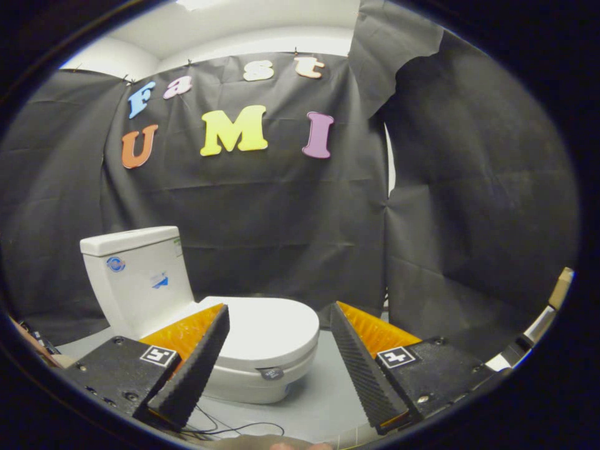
Q: What depth would a depth sensor at the camera report for the surface at (410, 195) in cm? Tell me briefly.
A: Somewhere near 76.3 centimeters.
Q: Please give distance of the surface at (160, 123) from the surface at (350, 227). In cm, please. Tell me briefly.
A: The distance is about 142.1 centimeters.
Q: How far does the camera sit from the surface at (229, 122) in cm? Tell me briefly.
A: Estimated at 95.2 centimeters.
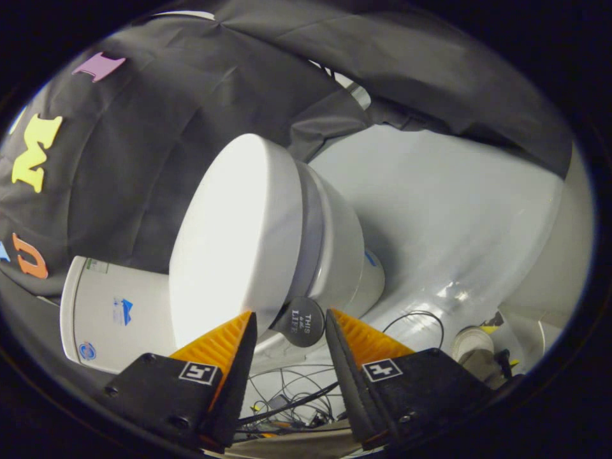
Q: What depth would a depth sensor at the camera report for the surface at (447, 312) in cm? Tell me briefly.
A: Somewhere near 38.6 centimeters.
Q: Please give distance of the surface at (252, 308) from the surface at (447, 312). In cm, please. Tell me briefly.
A: The distance is about 50.1 centimeters.
Q: How far does the camera sit from the surface at (402, 362) in cm? Tell me briefly.
A: Estimated at 6.5 centimeters.
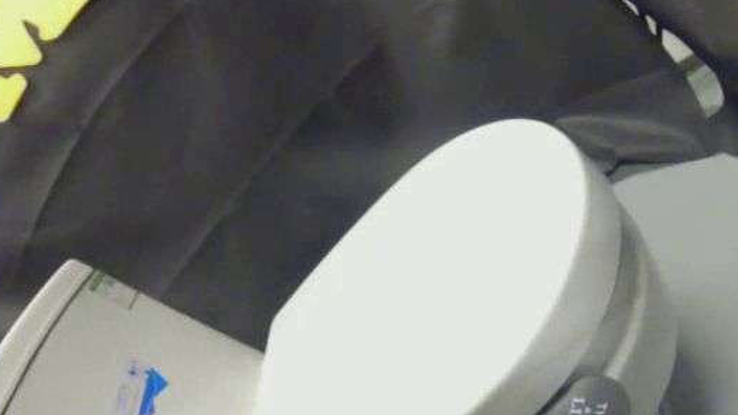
Q: What depth would a depth sensor at the camera report for the surface at (92, 37) in cm? Tell me briefly.
A: Somewhere near 76.2 centimeters.
Q: Please give distance of the surface at (272, 170) from the surface at (296, 187). In cm, please. Tell me briefly.
A: The distance is about 7.4 centimeters.
Q: How far does the camera sit from the surface at (131, 208) in cm? Tell me briefly.
A: Estimated at 96.6 centimeters.
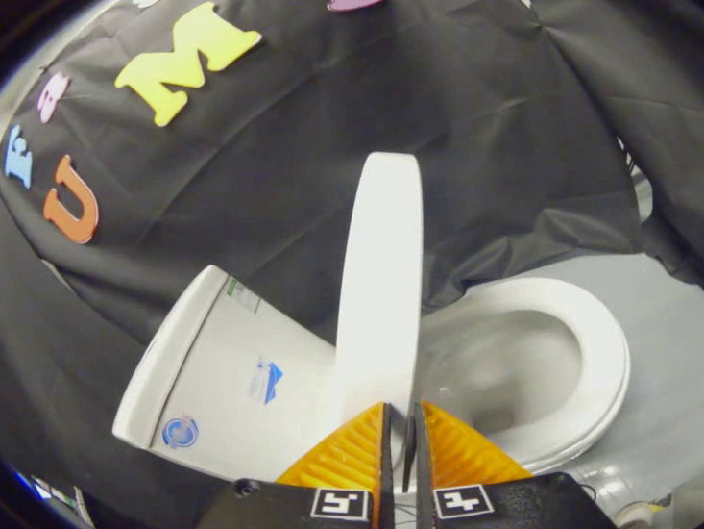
Q: What depth would a depth sensor at the camera report for the tank located at (230, 374) in cm? Tell me briefly.
A: Somewhere near 40.2 centimeters.
Q: Please give distance of the tank located at (230, 374) from the surface at (456, 133). In cm, please. Tell me briefly.
A: The distance is about 86.8 centimeters.
Q: How far does the camera sit from the surface at (160, 141) in cm? Tell me briefly.
A: Estimated at 71.8 centimeters.
